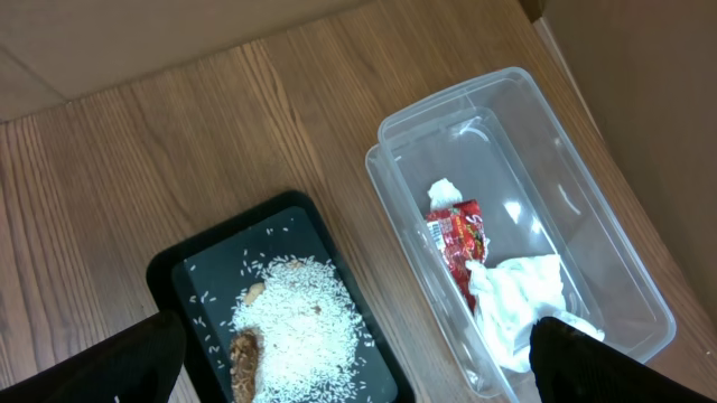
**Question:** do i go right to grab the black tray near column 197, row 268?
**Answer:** No.

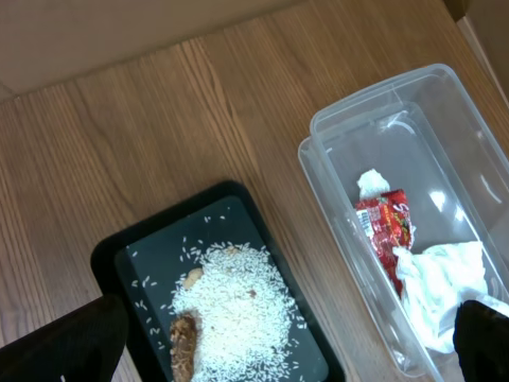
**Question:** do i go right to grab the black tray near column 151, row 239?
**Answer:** No.

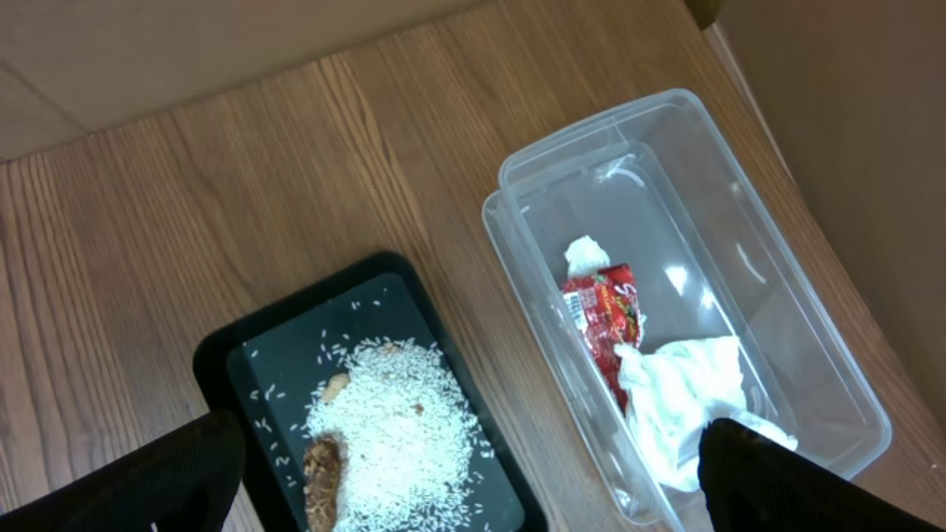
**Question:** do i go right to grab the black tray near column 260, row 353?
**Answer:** No.

